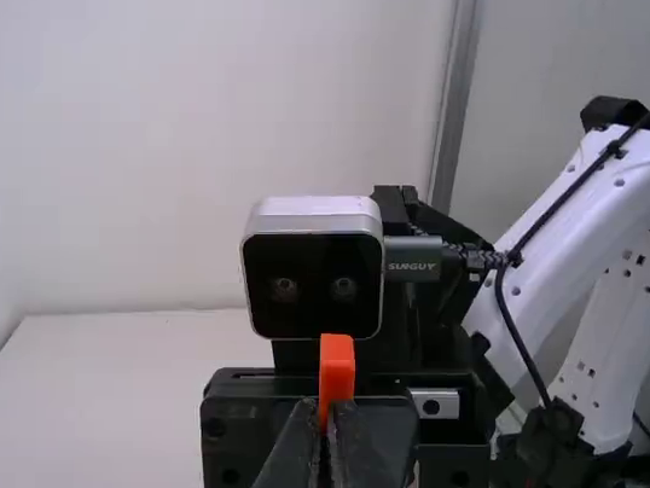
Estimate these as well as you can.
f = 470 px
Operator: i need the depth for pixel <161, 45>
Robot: 74.8 centimetres from the camera.
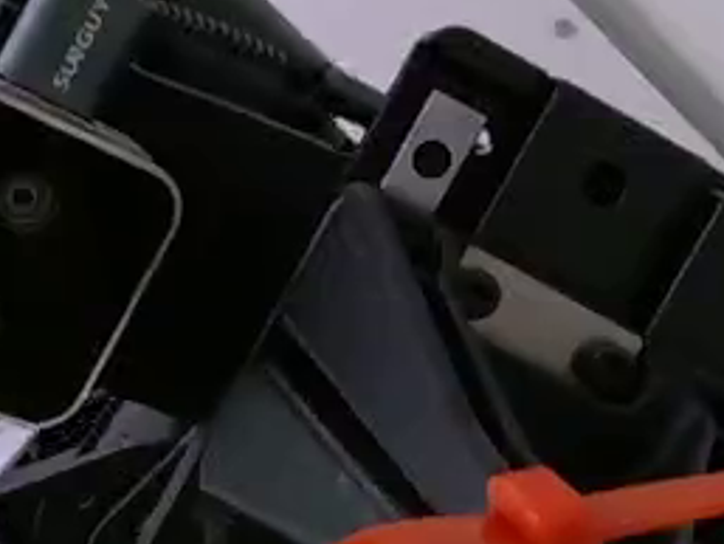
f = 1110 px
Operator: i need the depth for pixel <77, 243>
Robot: 14.9 centimetres from the camera.
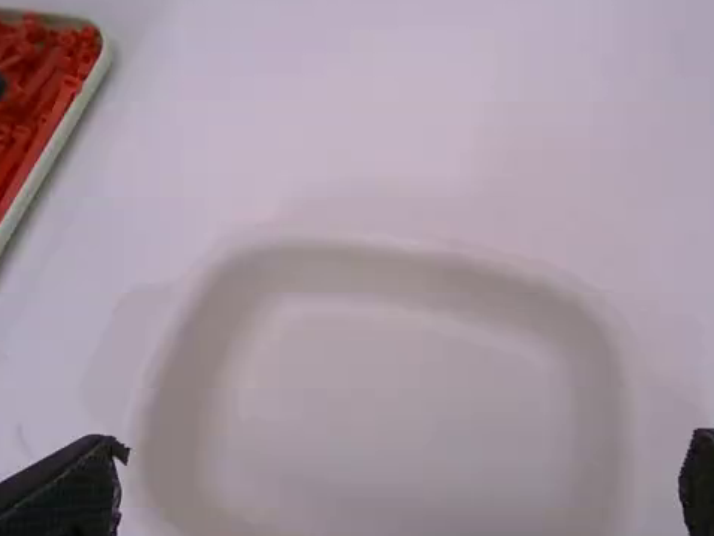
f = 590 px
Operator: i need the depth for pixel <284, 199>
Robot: 31.9 centimetres from the camera.
